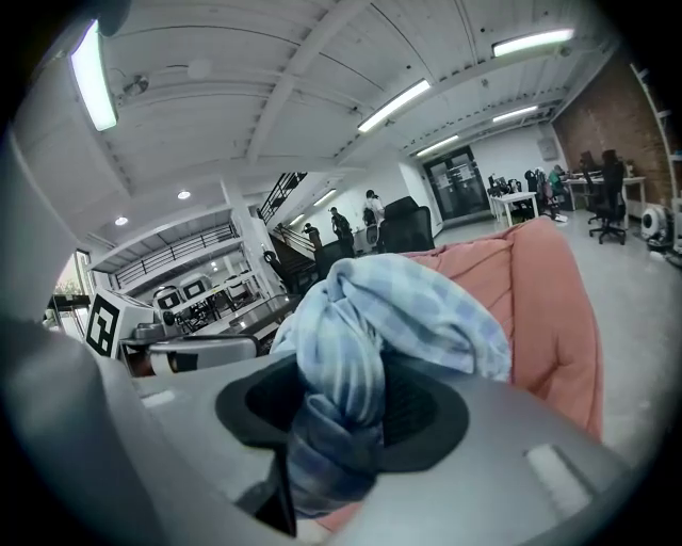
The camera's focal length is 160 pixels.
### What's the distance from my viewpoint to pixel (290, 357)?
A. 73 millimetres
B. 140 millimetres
A

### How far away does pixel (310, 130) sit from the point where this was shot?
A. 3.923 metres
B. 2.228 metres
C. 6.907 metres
B

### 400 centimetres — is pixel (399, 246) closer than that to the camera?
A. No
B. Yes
B

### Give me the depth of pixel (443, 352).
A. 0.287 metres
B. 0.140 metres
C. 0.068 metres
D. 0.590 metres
C

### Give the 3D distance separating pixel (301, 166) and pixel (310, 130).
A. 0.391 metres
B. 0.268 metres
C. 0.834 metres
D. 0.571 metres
C

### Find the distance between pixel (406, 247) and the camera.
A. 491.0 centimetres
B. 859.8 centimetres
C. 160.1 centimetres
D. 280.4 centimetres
C

